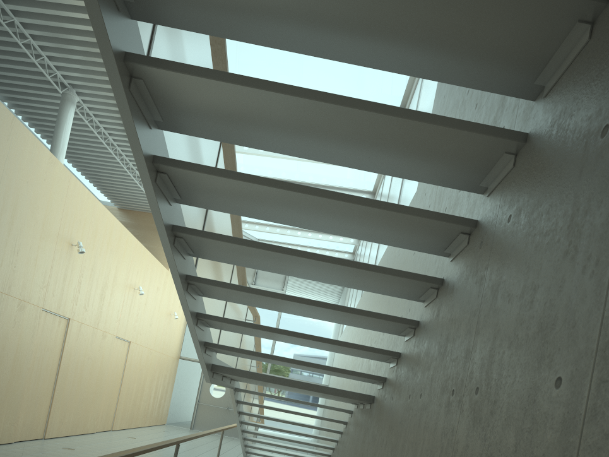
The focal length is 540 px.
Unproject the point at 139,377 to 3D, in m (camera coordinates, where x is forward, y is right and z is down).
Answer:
(12.71, -4.04, 3.52)

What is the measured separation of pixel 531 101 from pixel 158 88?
144cm

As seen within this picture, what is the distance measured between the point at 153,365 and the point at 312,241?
6.08m

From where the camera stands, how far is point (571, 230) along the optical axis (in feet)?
4.94

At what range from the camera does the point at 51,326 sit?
8.36m

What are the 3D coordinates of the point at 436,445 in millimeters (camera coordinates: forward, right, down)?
(2221, 590, 932)

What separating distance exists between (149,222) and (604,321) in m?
14.2

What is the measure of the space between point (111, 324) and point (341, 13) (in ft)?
32.3

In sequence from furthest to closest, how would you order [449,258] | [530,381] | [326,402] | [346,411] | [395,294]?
[326,402] → [346,411] → [395,294] → [449,258] → [530,381]

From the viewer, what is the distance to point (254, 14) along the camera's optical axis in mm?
2121

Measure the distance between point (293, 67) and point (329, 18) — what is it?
667 cm

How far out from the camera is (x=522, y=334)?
1.62m

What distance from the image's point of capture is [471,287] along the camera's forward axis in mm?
2372

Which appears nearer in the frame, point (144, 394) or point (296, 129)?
point (296, 129)

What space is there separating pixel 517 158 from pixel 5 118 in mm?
6516

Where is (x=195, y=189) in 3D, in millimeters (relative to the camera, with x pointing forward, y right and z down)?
(2853, -542, -181)

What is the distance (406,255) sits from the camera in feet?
15.6

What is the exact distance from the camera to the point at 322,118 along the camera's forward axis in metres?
2.31

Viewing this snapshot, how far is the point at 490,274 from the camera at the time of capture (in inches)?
84.0

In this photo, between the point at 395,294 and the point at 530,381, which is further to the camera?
the point at 395,294

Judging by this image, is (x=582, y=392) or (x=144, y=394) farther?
(x=144, y=394)

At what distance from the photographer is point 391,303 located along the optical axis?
5035 millimetres

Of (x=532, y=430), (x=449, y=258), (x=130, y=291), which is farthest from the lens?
(x=130, y=291)
